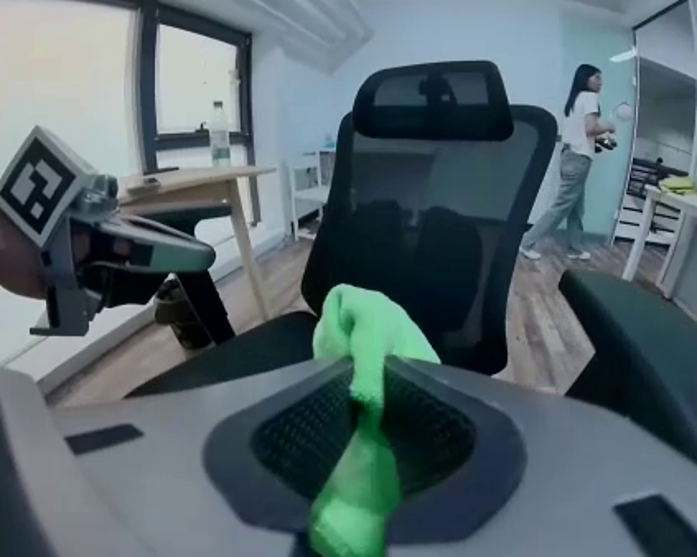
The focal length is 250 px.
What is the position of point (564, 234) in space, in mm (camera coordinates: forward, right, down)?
(2098, 2343, -394)

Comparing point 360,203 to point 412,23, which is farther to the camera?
point 412,23

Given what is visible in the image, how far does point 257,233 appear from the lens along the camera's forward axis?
82.34 inches

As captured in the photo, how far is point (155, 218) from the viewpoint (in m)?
0.313

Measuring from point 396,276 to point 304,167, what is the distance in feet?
6.173

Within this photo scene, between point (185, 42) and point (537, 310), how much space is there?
277.0 cm

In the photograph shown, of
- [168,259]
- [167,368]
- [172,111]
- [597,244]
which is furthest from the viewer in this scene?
[597,244]

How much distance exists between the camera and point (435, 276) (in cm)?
46.4

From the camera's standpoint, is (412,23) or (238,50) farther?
(412,23)

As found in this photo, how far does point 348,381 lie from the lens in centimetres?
10.5

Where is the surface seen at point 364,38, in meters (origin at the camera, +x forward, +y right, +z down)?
(1.837, 0.119, -2.455)

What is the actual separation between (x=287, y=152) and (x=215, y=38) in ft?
3.529

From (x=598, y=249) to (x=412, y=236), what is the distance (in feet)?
8.944

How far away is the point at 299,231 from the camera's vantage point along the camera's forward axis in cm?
230.3

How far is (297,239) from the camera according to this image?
2.218 meters

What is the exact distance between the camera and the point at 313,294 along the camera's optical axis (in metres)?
0.632

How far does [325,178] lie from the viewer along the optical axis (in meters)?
2.219

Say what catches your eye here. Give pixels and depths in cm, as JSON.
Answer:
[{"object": "green cloth", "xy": [364, 323], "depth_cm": 11.3}]
